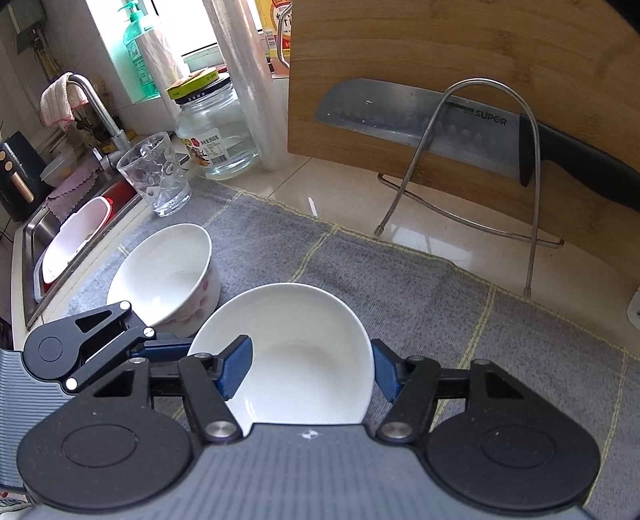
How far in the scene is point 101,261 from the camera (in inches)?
13.96

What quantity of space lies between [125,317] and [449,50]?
28.8 cm

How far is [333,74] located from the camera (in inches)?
8.39

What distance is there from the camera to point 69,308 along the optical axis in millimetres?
304

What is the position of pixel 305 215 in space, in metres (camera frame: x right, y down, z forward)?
(-0.005, -0.062, 0.303)

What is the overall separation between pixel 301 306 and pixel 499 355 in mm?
143

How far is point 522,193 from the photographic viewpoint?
0.537 ft

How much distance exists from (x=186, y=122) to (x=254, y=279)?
0.792 ft

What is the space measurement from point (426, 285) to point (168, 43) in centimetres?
46.6

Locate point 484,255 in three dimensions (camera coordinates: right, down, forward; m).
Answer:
(0.149, -0.017, 0.224)

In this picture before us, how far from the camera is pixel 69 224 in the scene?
50.5 centimetres

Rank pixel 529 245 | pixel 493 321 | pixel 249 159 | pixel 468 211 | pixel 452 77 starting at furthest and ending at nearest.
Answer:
pixel 249 159
pixel 468 211
pixel 529 245
pixel 493 321
pixel 452 77

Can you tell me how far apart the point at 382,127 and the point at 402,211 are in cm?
9.2

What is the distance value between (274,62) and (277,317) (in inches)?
12.47

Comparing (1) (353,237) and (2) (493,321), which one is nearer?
(2) (493,321)

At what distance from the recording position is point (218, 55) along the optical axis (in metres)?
0.483

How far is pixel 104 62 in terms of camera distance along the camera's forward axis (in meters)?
0.505

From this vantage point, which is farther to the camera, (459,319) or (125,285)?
(125,285)

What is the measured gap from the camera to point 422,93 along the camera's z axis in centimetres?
17.2

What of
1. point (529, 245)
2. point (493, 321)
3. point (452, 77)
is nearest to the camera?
point (452, 77)

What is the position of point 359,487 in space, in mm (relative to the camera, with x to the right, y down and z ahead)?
(8, 35, 40)

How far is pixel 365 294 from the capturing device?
0.229m

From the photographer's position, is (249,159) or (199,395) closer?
(199,395)
